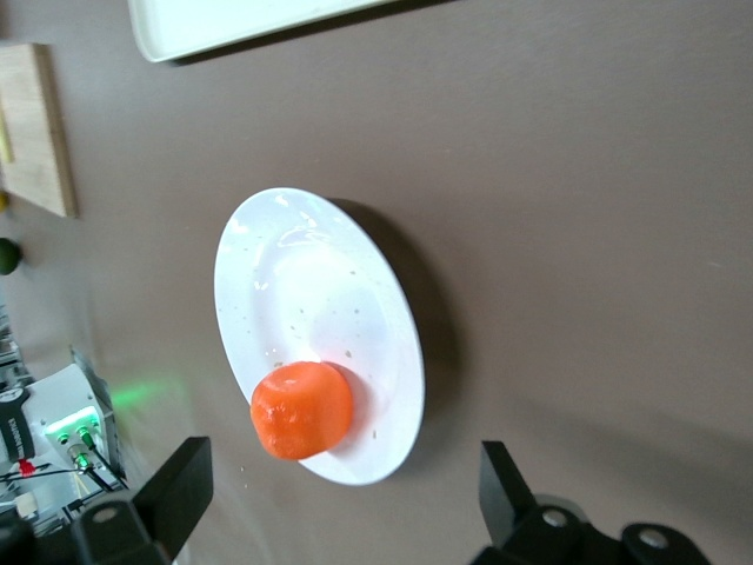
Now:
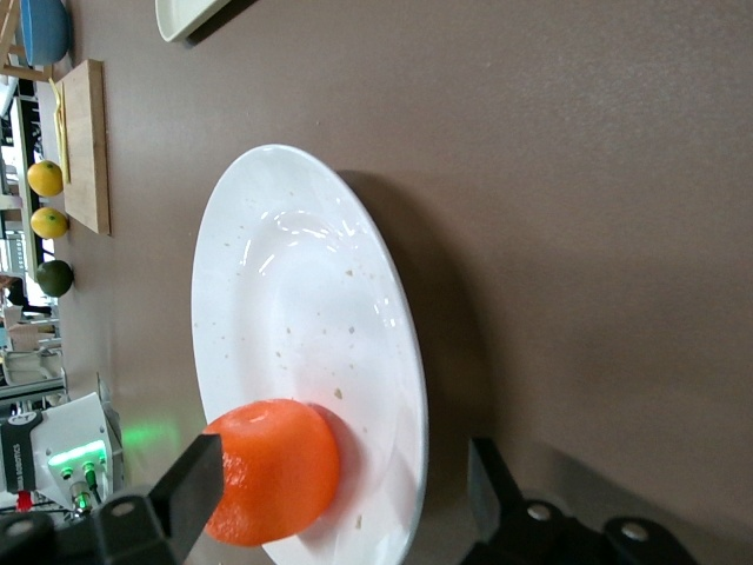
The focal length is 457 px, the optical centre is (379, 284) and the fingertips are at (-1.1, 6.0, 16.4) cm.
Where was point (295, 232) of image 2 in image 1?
[304, 244]
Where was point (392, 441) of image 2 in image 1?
[393, 382]
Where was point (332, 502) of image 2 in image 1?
[350, 425]
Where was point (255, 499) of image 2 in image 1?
[306, 429]
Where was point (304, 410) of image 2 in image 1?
[324, 368]
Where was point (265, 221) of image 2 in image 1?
[278, 235]
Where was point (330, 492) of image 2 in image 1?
[348, 419]
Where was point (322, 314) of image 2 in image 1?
[331, 300]
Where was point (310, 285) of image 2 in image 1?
[319, 280]
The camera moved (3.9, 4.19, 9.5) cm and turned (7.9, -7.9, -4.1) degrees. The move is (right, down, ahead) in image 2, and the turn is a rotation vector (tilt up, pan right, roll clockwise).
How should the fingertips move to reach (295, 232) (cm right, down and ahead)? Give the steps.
Match in image 1: (304, 244)
Lens distortion: small
Corrected for the turn = (304, 244) rotated by (-7.9, 7.9, 4.1) degrees = (369, 304)
Shift in x = 369 - 295 = 74 px
Pixels from centre = 369 - 379 = -10 px
Depth = (focal length * move right - pixels from centre * move ahead) / shift = (457 * 3.9 - (-10) * 9.5) / 74 = (1782.3 - (-95)) / 74 = 1877.3 / 74 = 25.4 cm
Right of the camera = (x - centre x) * depth / focal length = (295 - 379) * 25.4 / 457 = -4.7 cm
Down from the camera = (y - centre y) * depth / focal length = (232 - 284) * 25.4 / 457 = -2.9 cm
From the fingertips = (right, down, depth) - fingertips = (-4.7, -2.9, 25.4) - (-1.1, 6.0, 16.4) = (-3.6, -8.9, 9.0) cm
Would closing now pinch that exact spot? no
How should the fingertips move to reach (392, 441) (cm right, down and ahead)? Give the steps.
Match in image 1: (393, 382)
Lens distortion: small
Corrected for the turn = (393, 382) rotated by (-7.9, 7.9, 4.1) degrees = (449, 455)
Shift in x = 449 - 392 = 57 px
Pixels from centre = 449 - 379 = 70 px
Depth = (focal length * move right - pixels from centre * move ahead) / shift = (457 * 3.9 - 70 * 9.5) / 57 = (1782.3 - 665) / 57 = 1117.3 / 57 = 19.6 cm
Right of the camera = (x - centre x) * depth / focal length = (392 - 379) * 19.6 / 457 = 0.6 cm
Down from the camera = (y - centre y) * depth / focal length = (441 - 284) * 19.6 / 457 = 6.7 cm
From the fingertips = (right, down, depth) - fingertips = (0.6, 6.7, 19.6) - (-1.1, 6.0, 16.4) = (1.7, 0.7, 3.2) cm
Would closing now pinch that exact spot? no
